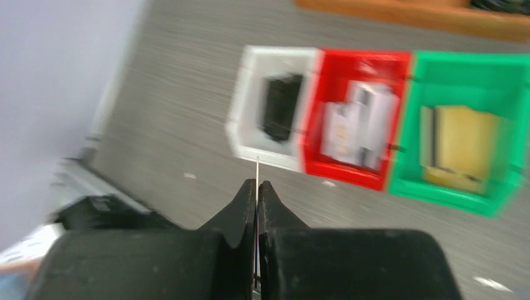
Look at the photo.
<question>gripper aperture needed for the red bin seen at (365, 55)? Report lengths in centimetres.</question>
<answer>Best guess: 11.6 cm.</answer>
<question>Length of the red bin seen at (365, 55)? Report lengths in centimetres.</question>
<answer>Roughly 17.7 cm at its longest.</answer>
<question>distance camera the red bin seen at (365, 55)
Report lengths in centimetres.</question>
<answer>I'd estimate 35.2 cm.</answer>
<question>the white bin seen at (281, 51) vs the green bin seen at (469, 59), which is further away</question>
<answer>The white bin is further away.</answer>
